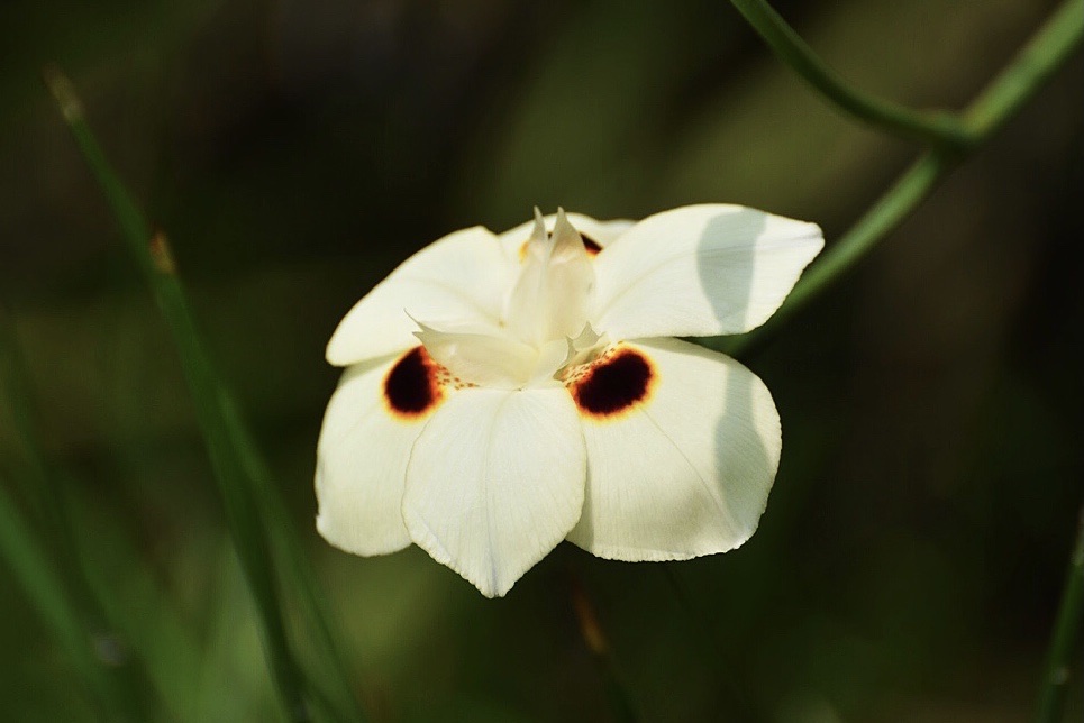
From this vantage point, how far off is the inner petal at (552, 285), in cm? 18.1 cm
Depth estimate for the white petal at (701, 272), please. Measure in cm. 17.3 cm
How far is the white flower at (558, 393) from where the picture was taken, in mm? 173 mm
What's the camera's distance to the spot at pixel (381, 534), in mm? 176 mm
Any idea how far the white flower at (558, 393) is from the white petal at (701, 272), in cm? 1.8 cm
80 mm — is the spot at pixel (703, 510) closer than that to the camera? no
